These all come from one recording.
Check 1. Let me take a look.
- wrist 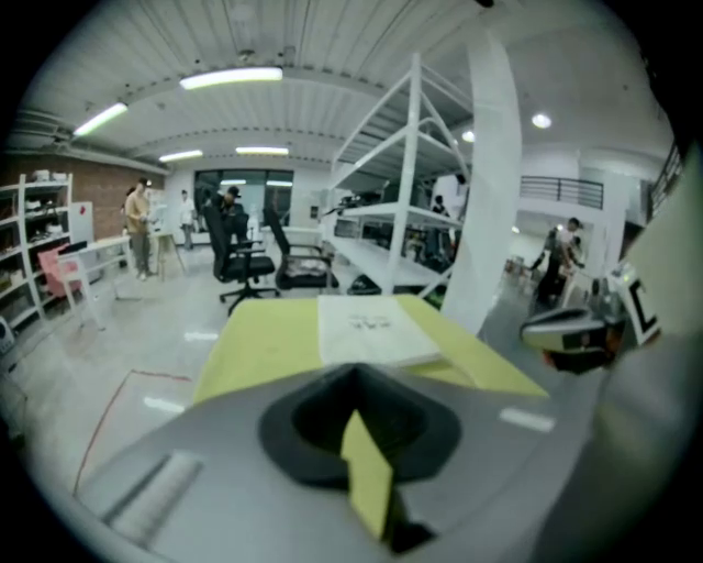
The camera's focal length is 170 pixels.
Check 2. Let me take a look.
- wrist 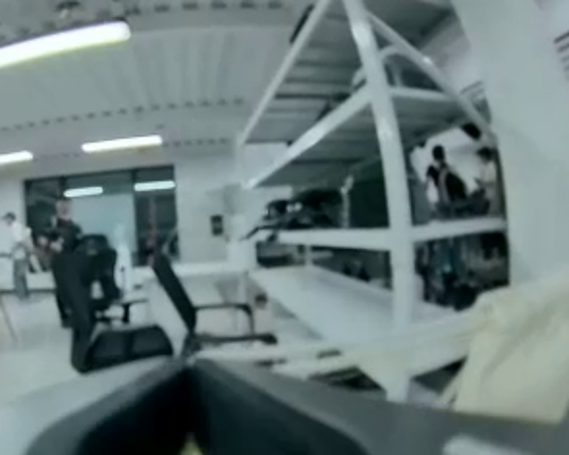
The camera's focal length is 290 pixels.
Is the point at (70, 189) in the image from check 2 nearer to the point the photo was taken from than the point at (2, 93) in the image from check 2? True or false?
false
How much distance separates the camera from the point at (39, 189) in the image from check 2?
3.32 meters
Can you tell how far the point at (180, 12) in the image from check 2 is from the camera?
1.89 meters
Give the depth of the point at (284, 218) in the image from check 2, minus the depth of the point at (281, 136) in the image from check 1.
-0.96 meters
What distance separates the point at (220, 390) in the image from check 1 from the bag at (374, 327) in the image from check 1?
0.33 meters
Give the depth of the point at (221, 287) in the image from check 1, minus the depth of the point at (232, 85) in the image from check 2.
-1.63 meters
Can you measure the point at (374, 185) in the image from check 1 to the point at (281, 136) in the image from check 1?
2.87 meters
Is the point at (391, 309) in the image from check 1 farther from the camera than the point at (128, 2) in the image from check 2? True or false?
false
